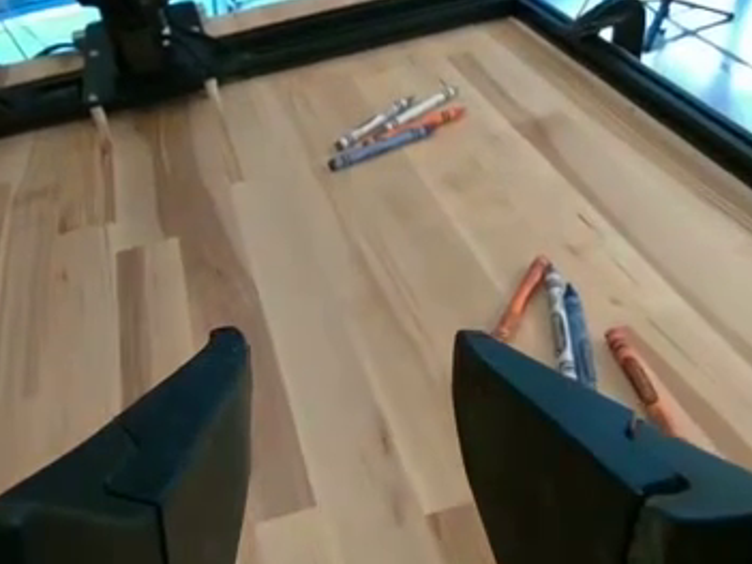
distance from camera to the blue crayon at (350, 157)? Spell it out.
Five hundred twenty-seven millimetres
